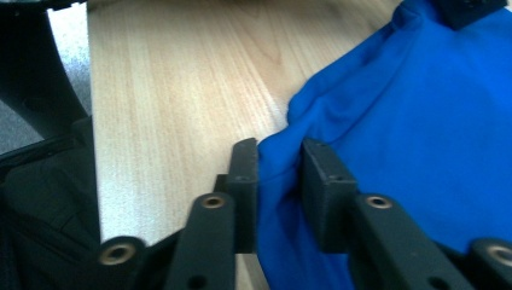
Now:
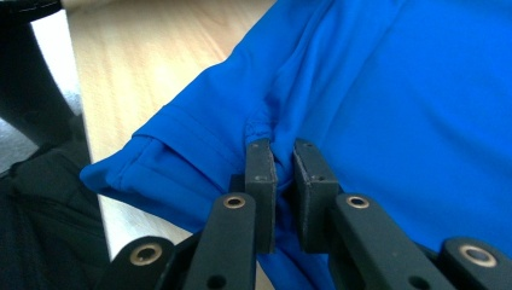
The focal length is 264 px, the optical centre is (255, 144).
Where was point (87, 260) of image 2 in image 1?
out of view
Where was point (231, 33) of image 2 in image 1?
[283, 74]
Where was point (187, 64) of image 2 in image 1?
[229, 110]
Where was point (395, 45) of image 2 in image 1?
[488, 135]
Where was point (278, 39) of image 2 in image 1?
[346, 101]
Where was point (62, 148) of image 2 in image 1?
[62, 158]
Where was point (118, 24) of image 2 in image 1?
[149, 38]
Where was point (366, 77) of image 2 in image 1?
[451, 176]
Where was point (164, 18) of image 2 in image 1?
[205, 40]
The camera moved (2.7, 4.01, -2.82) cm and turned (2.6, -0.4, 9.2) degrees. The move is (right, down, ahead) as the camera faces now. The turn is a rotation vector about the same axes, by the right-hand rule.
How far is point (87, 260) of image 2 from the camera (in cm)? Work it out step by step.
Same point in image 1: out of view, so can't triangulate
Estimated depth ≈ 18.0 cm
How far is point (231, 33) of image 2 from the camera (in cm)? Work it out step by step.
Same point in image 1: (283, 74)
Lens distortion: small
Corrected for the turn = (283, 74) rotated by (-2.6, 0.4, -9.2) degrees = (274, 83)
Shift in y = 83 - 33 = 50 px
Pixels from centre = 83 - 144 = -61 px
Depth = (focal length * move down - pixels from centre * move ahead) / shift = (264 * 4.01 - (-61) * (-2.82)) / 50 = (1058.64 - 172.02) / 50 = 886.62 / 50 = 17.7 cm
